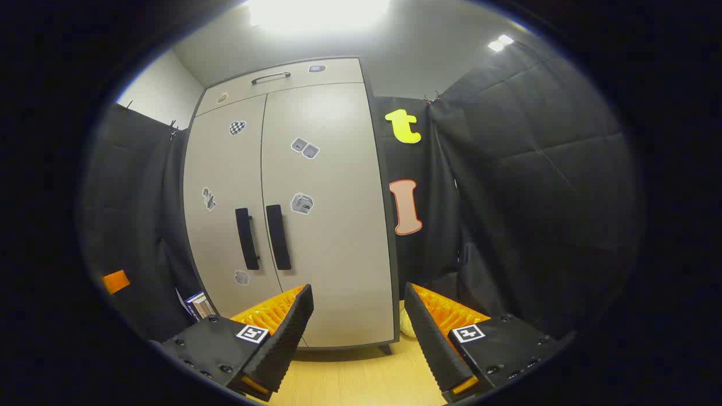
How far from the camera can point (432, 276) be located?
89.4 cm

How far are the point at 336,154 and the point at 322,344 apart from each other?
1.780 ft

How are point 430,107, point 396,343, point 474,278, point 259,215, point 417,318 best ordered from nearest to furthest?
point 417,318 < point 259,215 < point 396,343 < point 474,278 < point 430,107

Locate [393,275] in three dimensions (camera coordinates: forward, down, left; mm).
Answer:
(368, 176, -70)

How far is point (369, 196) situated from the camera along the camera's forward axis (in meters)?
0.367

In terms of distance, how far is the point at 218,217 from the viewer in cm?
33.4

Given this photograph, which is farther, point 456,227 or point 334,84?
point 456,227

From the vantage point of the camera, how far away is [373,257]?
1.196 ft

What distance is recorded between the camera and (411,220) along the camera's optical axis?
0.896 meters

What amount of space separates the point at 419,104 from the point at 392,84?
0.794ft

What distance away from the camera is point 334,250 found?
0.358m

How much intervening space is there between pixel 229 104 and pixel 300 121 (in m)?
0.252

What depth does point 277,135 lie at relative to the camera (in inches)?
13.98

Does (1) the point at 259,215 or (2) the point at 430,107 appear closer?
(1) the point at 259,215

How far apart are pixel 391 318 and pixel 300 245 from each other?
0.300 m

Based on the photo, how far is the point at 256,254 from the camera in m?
0.342

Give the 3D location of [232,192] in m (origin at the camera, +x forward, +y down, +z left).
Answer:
(0.340, -0.030, 0.284)
